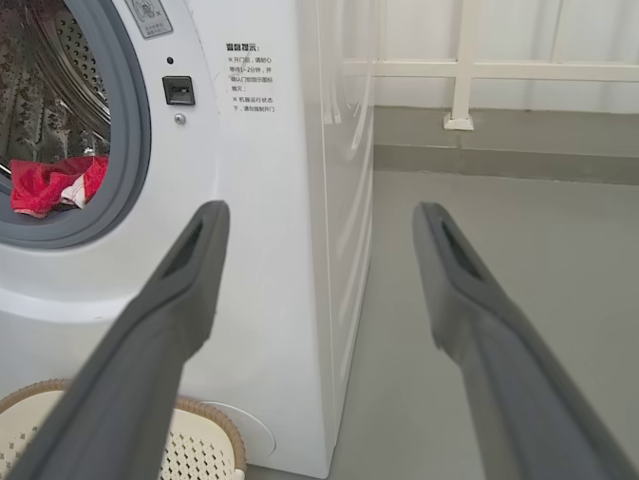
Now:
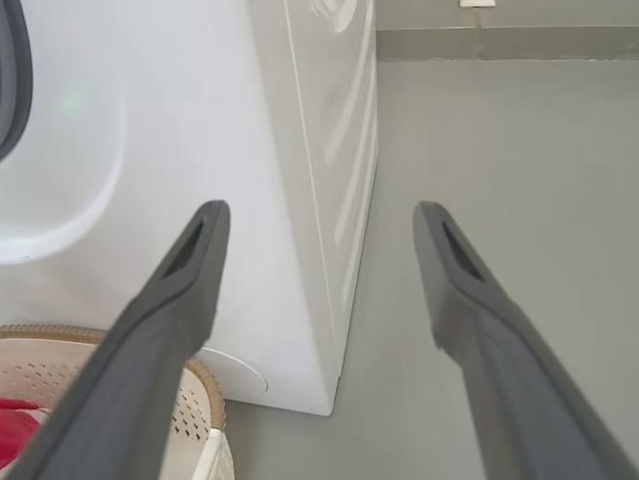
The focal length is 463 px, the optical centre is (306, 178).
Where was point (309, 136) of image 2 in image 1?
[330, 236]
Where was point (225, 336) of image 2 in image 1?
[246, 395]
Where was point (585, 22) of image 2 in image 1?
[550, 148]
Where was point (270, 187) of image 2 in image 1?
[305, 271]
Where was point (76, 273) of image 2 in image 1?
hidden
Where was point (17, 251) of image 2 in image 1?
[89, 313]
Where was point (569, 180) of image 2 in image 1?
[536, 284]
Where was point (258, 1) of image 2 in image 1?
[312, 154]
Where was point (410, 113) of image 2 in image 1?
[401, 218]
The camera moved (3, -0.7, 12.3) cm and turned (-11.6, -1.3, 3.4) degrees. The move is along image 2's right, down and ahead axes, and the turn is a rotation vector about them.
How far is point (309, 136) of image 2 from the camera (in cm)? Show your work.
In image 1: (330, 236)
Lens distortion: small
Without the rotation = (330, 236) rotated by (11.6, 1.3, -3.4) degrees = (341, 140)
Disparity in x = 341 − 309 = 32 px
Pixels from centre = 341 − 306 = 35 px
Depth = (focal length × move right − pixels from centre × move ahead) ÷ disparity = (463 × 3 − 35 × 12.3) ÷ 32 = (1389 − 430.5) ÷ 32 = 958.5 ÷ 32 = 30.0 cm
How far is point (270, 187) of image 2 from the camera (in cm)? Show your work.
In image 1: (305, 271)
Lens distortion: small
Without the rotation = (305, 271) rotated by (11.6, 1.3, -3.4) degrees = (318, 176)
Disparity in x = 318 − 270 = 48 px
Pixels from centre = 318 − 306 = 12 px
Depth = (focal length × move right − pixels from centre × move ahead) ÷ disparity = (463 × 3 − 12 × 12.3) ÷ 48 = (1389 − 147.6) ÷ 48 = 1241.4 ÷ 48 = 25.9 cm
